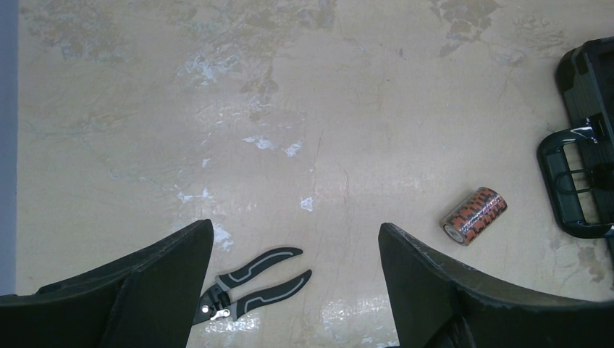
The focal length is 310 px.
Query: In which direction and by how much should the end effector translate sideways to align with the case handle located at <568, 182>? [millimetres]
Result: right: 333
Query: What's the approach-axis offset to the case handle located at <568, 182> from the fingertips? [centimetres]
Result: 17.4
